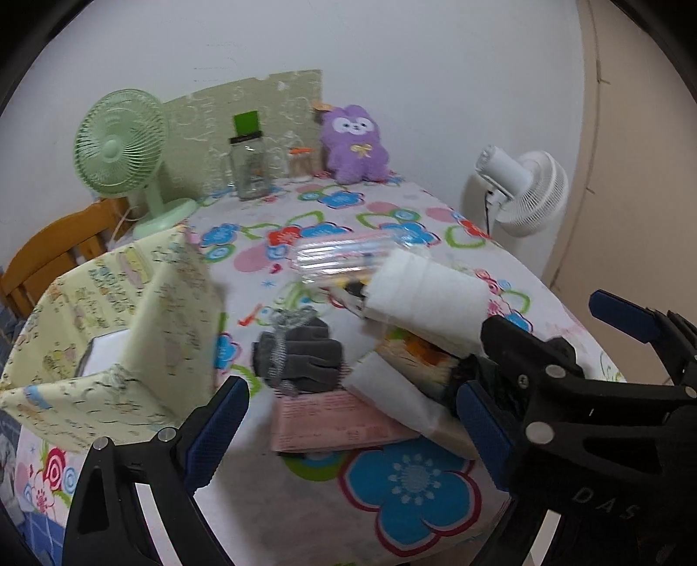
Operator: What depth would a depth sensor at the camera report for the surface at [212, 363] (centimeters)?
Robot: 18.9
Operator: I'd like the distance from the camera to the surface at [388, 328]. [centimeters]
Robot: 19.2
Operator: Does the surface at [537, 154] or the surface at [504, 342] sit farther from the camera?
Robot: surface at [537, 154]
